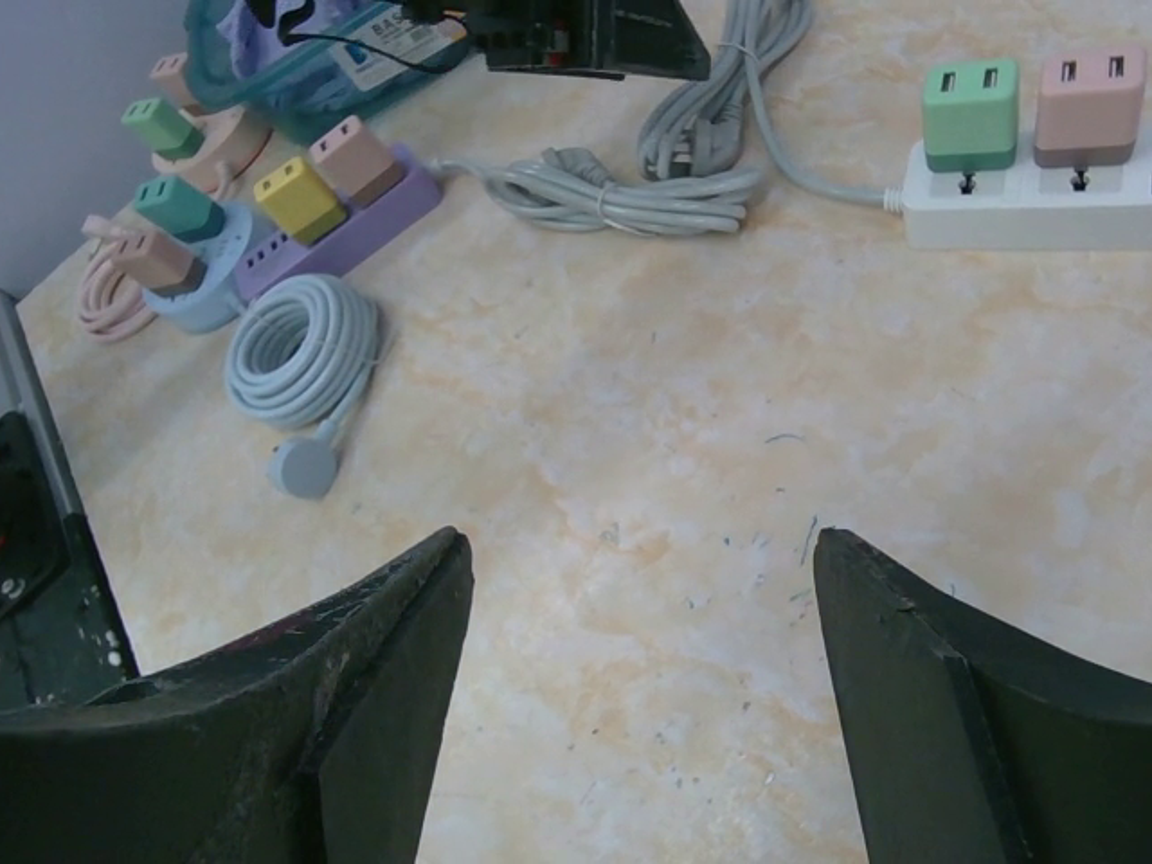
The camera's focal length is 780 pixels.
Prompt: Which half of the photo could you skip when looking for the green plug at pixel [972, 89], right or left?
(A) left
(B) right
Response: (A)

Prompt: Were the green plug exchanged with an item placed at the very middle of the picture, in which direction, right or left, would the item be carried?
(A) left
(B) right
Response: (B)

